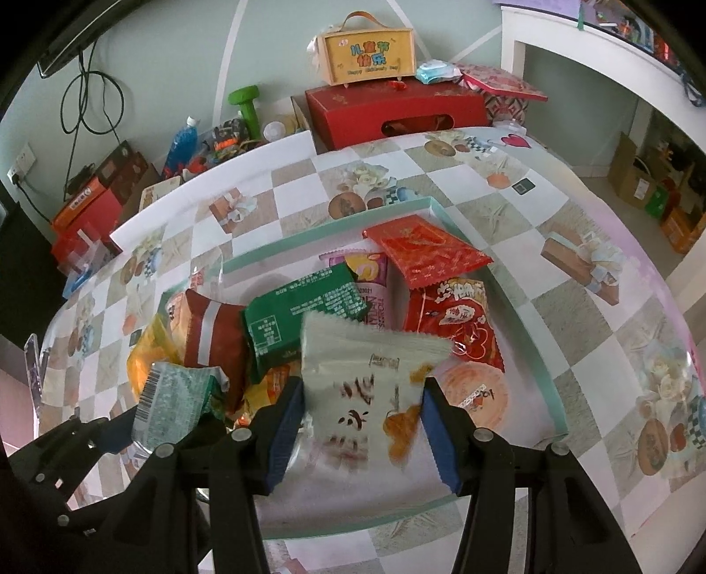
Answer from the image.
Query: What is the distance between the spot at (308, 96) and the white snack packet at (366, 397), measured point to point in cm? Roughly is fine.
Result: It comes to 65 centimetres.
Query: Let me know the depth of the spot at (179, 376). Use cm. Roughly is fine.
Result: Roughly 13 centimetres.
